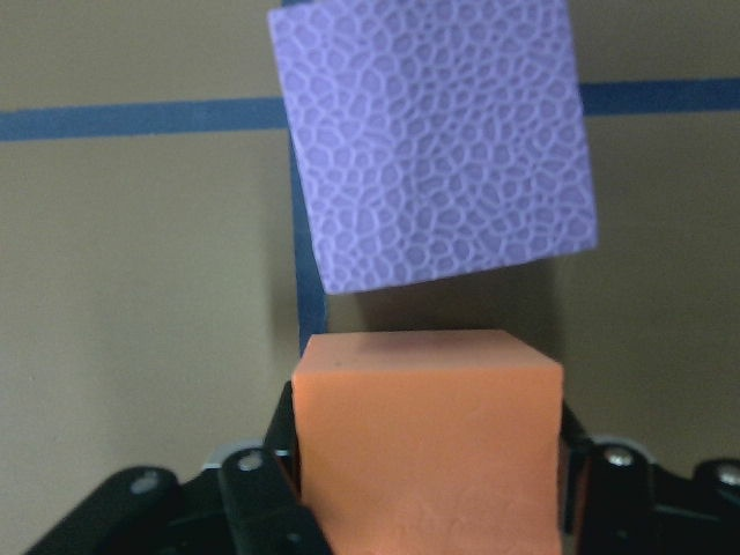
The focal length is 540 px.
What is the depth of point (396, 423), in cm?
12.6
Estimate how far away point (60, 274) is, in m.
0.18
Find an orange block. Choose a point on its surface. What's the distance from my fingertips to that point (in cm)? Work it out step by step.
Where the fingertips would meet: pixel (418, 406), depth ≈ 15.9 cm
Orange block: pixel (428, 428), depth ≈ 12.6 cm
Forward = object depth − fingertip depth = 12.6 − 15.9 = -3.3 cm
Right of the fingertips ≈ 0.0 cm
Down from the fingertips ≈ -0.3 cm
Distance = √(forward² + right² + down²) = √((-3.3)² + 0.0² + (-0.3)²) = 3.3 cm
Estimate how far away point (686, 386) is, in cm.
18.1
